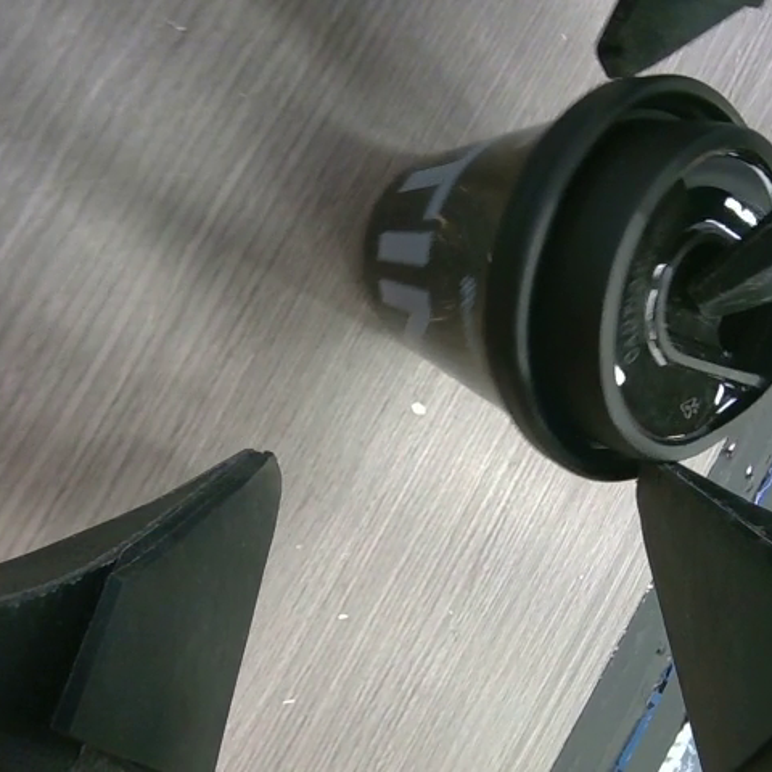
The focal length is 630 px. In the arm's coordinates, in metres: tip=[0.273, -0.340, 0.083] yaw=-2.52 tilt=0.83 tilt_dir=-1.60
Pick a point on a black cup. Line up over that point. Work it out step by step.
Black cup: at (529, 256)
Going straight down, the gripper lands at: (337, 400)
Offset right in the image ~ -0.002 m
Offset up in the image ~ 0.051 m
Image right, in the arm's axes = (cos(yaw), sin(yaw)) = (cos(-2.52), sin(-2.52)) = (-0.813, -0.582)
Image up, in the arm's axes = (-sin(yaw), cos(yaw)) = (0.582, -0.813)
Move = offset right * image right + offset up * image up = -0.002 * (-0.813, -0.582) + 0.051 * (0.582, -0.813) = (0.031, -0.040) m
Goal = tip + move = (0.273, -0.340) + (0.031, -0.040) = (0.304, -0.380) m
Distance to move = sqrt(0.031**2 + (-0.040)**2) = 0.051 m
Lined up before the move (within 0.02 m)? 0.051 >= 0.02, so no
